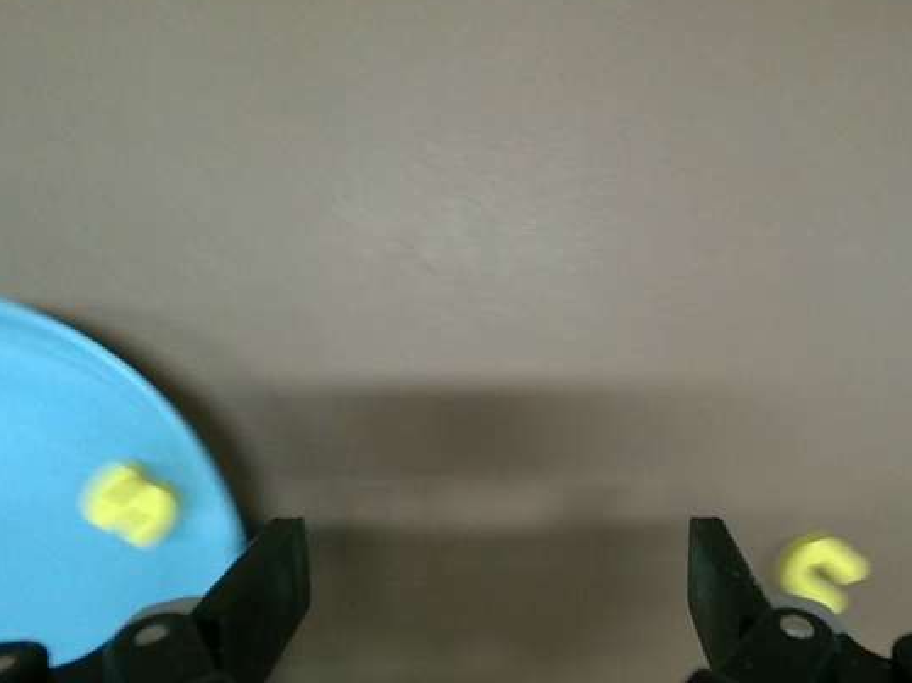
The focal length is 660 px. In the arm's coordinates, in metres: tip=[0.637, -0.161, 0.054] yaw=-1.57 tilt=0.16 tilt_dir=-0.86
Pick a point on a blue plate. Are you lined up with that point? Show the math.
Blue plate: pixel (73, 410)
Where the gripper would land: (489, 466)
Offset right in the image ≈ -0.130 m
Offset up in the image ≈ 0.026 m
Image right, in the arm's axes = (cos(yaw), sin(yaw)) = (cos(-1.57), sin(-1.57)) = (0.001, -1.000)
Image up, in the arm's axes = (-sin(yaw), cos(yaw)) = (1.000, 0.001)
Move = offset right × image right + offset up × image up = -0.130 × (0.001, -1.000) + 0.026 × (1.000, 0.001) = (0.026, 0.130) m
New position = tip + move = (0.637, -0.161) + (0.026, 0.130) = (0.663, -0.031) m
Distance to move = √(0.026² + 0.130²) = 0.133 m
Lined up (within 0.02 m)? 0.133 ≥ 0.02, so no
